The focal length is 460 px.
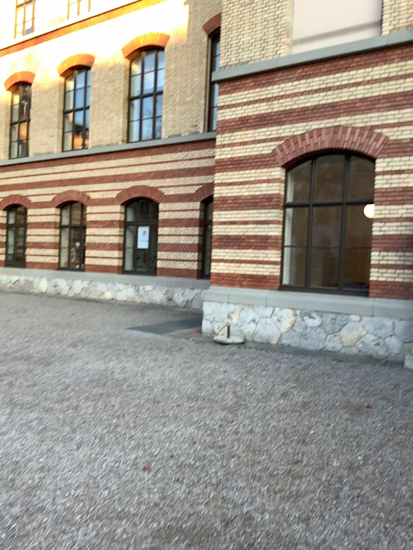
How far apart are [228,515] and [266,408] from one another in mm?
1784

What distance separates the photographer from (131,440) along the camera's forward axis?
3828 millimetres

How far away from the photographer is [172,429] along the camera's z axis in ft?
13.3

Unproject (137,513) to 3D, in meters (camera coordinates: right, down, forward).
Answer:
(-0.42, 1.52, 2.83)

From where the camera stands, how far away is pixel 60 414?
4.21m

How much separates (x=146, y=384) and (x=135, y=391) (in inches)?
7.5

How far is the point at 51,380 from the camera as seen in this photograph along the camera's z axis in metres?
4.89

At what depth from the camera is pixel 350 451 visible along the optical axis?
3758 mm

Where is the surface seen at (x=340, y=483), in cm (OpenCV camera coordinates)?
(95, 153, 324)

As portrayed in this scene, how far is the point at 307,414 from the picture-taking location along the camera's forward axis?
14.5 ft

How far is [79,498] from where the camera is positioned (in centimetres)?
298

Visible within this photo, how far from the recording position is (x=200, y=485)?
3.17 metres

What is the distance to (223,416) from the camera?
4363 millimetres

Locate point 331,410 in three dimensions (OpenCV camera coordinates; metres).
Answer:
(1.24, 1.40, 4.52)
